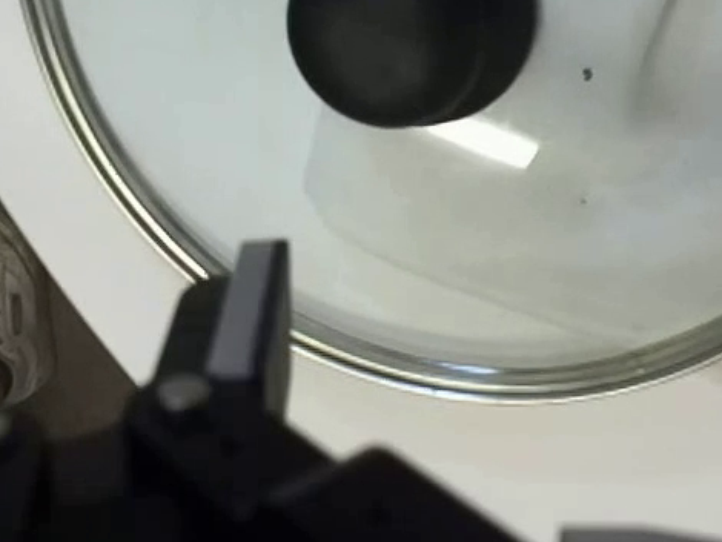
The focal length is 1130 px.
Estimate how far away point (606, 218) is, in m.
0.29
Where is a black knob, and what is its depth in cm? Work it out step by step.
Pixel: (412, 11)
Edges: (289, 3), (536, 3)
Apparent span = 536 - 289 = 247 px
Actual span: about 5.6 cm
Distance = focal length * actual span / apparent span = 1130 * 5.6 / 247 = 25.6 cm
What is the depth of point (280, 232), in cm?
35.1
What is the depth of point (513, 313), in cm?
33.0
